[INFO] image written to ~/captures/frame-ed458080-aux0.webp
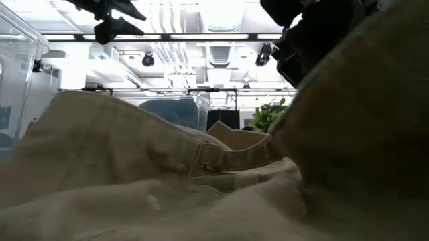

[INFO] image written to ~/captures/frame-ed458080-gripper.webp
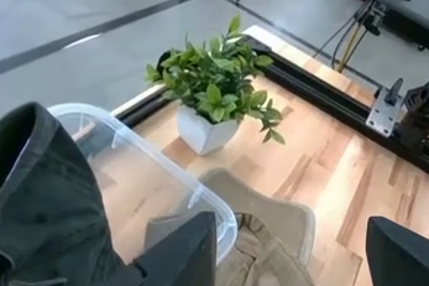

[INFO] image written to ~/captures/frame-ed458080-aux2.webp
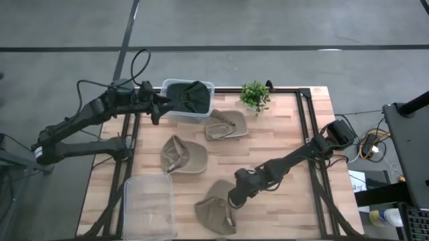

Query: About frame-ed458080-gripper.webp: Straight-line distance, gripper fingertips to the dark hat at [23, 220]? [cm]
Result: Close to 28.0 cm.
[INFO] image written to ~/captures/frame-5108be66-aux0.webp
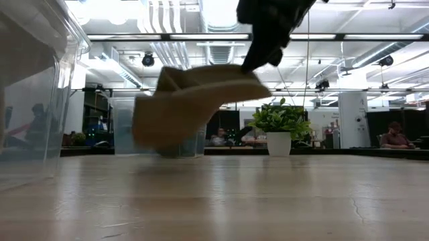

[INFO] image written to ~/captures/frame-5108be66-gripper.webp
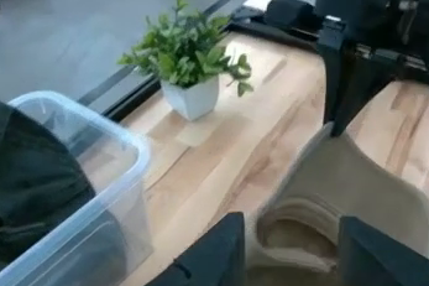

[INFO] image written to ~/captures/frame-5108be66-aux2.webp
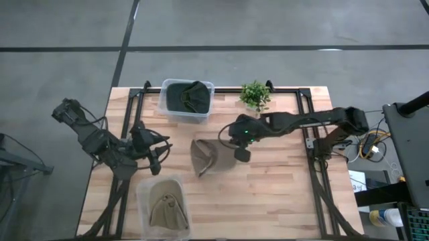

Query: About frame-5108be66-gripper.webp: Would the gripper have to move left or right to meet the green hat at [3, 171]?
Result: Confirmed: left.
